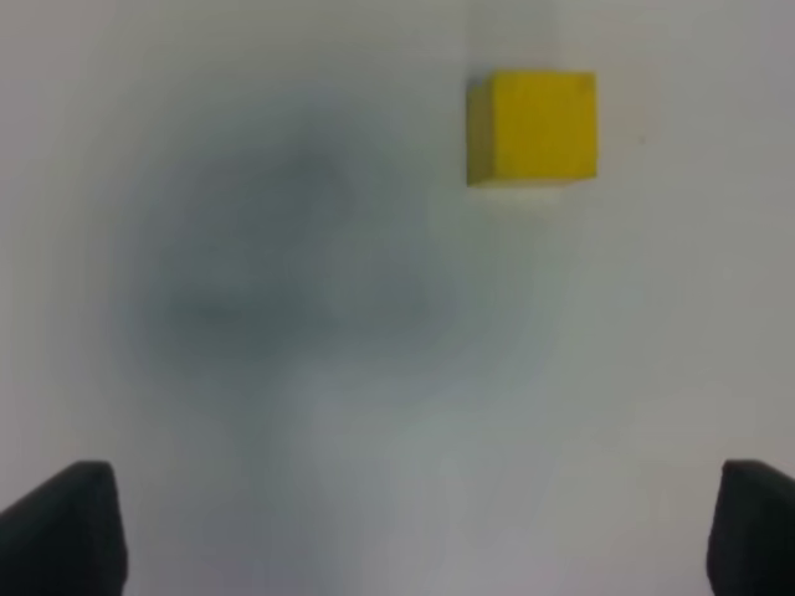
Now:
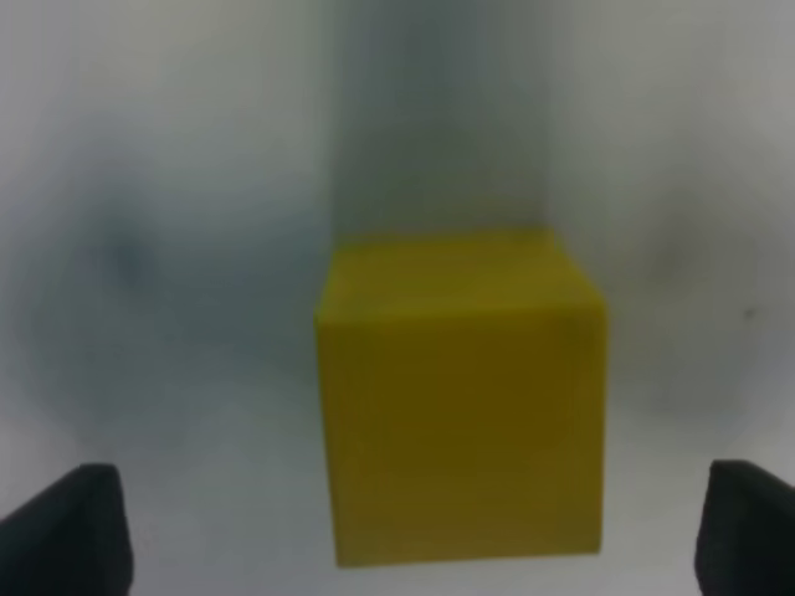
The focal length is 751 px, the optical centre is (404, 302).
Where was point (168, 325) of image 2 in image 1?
[382, 133]
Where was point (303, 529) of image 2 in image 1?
[436, 247]
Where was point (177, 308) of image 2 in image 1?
[387, 125]
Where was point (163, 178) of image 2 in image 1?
[388, 64]
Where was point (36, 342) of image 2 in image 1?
[320, 137]
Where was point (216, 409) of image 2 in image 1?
[400, 178]
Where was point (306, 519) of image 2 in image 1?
[438, 242]
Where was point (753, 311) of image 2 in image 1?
[639, 143]
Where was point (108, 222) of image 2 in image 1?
[362, 82]
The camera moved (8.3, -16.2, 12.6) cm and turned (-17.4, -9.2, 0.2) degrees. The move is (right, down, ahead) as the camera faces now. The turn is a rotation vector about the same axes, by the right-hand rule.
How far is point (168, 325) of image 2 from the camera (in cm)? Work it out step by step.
Same point in image 1: (382, 133)
Lens distortion: small
Without the rotation = (382, 133) rotated by (17.4, 9.2, -0.2) degrees = (508, -137)
Disparity in y = -137 - 325 = -462 px
Pixels from centre = -137 - 302 = -439 px
Depth = (focal length * move down - pixels from centre * move ahead) / disparity = (751 * (-16.2) - (-439) * 12.6) / (-462) = (-12166.2 - (-5531.4)) / (-462) = -6634.8 / (-462) = 14.4 cm
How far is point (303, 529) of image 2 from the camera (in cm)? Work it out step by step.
Same point in image 1: (436, 247)
Lens distortion: small
Without the rotation = (436, 247) rotated by (17.4, 9.2, -0.2) degrees = (566, 0)
Disparity in y = 0 - 529 = -529 px
Pixels from centre = 0 - 302 = -302 px
Depth = (focal length * move down - pixels from centre * move ahead) / disparity = (751 * (-16.2) - (-302) * 12.6) / (-529) = (-12166.2 - (-3805.2)) / (-529) = -8361 / (-529) = 15.8 cm
